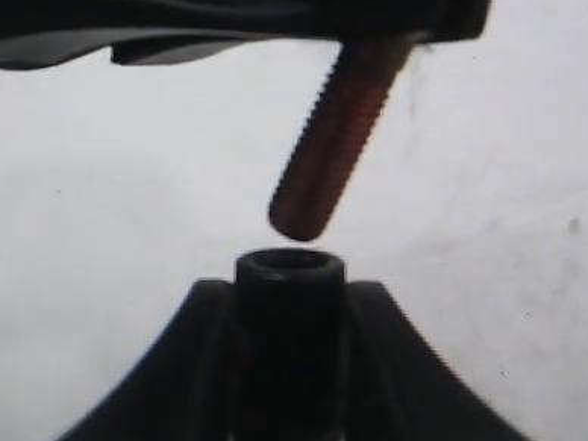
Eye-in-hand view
Tell me how far into the scene point (x=81, y=70) sits, measured from the camera.
=> 0.488 m
Does the black sleeve @ (x=287, y=385) appear deeper in the image than point (x=120, y=259)?
=> no
depth from camera for point (x=326, y=150)
=> 0.102 m
